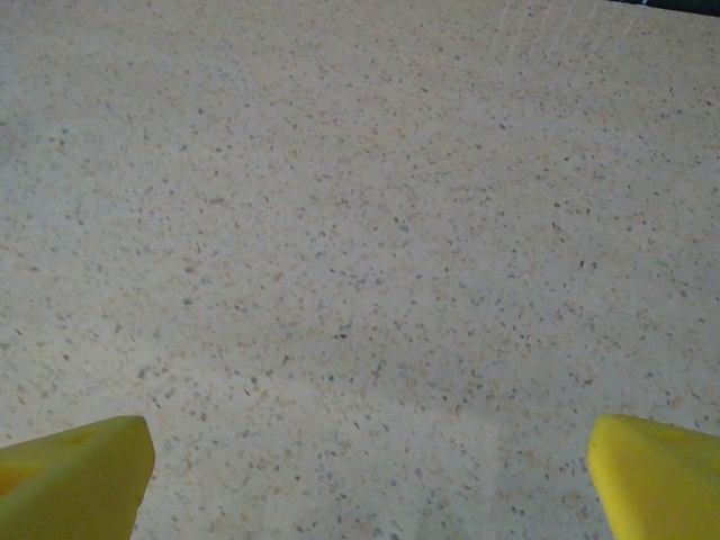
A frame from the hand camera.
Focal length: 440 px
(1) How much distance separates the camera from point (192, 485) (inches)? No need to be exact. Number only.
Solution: 7
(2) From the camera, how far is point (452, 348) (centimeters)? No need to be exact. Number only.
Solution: 20
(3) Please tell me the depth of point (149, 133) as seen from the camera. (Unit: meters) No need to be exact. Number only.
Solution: 0.26
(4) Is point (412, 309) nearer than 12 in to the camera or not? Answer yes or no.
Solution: yes
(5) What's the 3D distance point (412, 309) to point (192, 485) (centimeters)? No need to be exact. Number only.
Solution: 12
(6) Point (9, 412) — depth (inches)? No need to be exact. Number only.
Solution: 7
